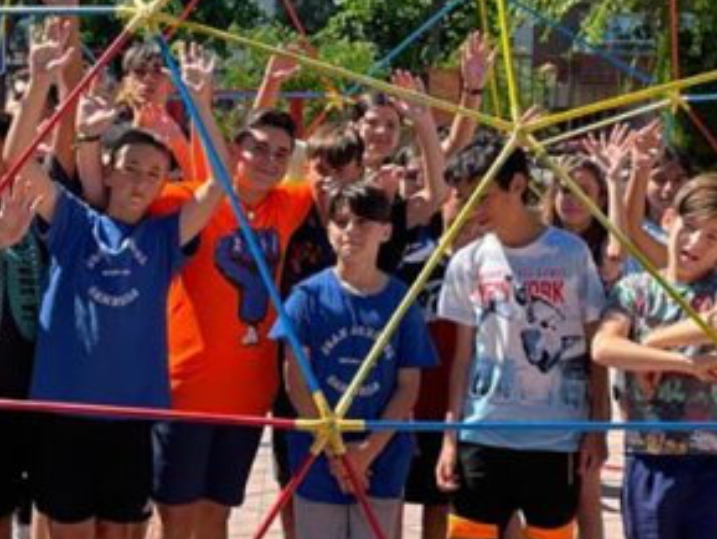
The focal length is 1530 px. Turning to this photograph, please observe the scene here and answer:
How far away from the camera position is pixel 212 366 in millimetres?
4552

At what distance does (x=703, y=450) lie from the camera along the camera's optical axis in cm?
399

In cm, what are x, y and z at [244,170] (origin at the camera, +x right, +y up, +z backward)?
(-35, 31, -472)

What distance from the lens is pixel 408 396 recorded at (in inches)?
168

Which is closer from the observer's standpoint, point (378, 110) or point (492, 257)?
point (492, 257)

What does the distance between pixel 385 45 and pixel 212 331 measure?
22340 mm

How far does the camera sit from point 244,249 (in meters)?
4.63

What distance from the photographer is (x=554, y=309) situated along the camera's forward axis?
4.21 m

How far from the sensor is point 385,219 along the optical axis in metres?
4.23

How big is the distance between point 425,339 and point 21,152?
1.24 metres

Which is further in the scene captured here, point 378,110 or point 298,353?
point 378,110

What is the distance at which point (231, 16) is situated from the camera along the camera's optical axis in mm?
22360

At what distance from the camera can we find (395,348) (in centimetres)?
433

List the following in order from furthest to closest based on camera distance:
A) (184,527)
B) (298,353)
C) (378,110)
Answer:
(378,110), (184,527), (298,353)

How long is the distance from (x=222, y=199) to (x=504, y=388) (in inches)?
38.5

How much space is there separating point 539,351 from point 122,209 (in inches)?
48.1

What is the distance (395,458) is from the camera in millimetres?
4437

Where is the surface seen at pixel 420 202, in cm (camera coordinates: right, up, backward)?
(20, 22, -500)

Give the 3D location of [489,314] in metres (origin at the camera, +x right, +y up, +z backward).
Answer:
(0.36, -0.12, -4.26)

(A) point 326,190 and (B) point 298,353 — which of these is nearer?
(B) point 298,353

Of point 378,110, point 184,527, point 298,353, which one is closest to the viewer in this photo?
point 298,353

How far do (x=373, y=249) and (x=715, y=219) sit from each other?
934 millimetres

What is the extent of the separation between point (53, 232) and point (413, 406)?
1.13 meters
